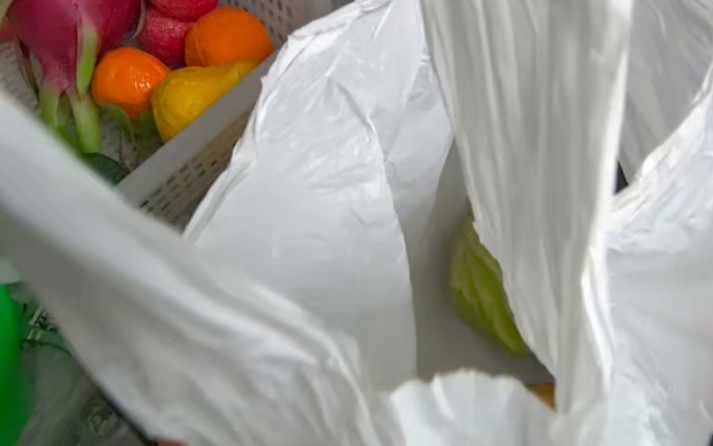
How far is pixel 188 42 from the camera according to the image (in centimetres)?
44.8

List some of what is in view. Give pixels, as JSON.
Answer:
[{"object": "pale green ribbed toy vegetable", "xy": [482, 295]}]

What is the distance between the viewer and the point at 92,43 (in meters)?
0.432

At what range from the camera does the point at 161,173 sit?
350 millimetres

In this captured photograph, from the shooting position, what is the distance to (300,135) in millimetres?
212

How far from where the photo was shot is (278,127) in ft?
0.683

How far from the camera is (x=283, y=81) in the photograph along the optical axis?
0.208 metres

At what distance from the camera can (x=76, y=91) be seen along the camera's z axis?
1.458 ft
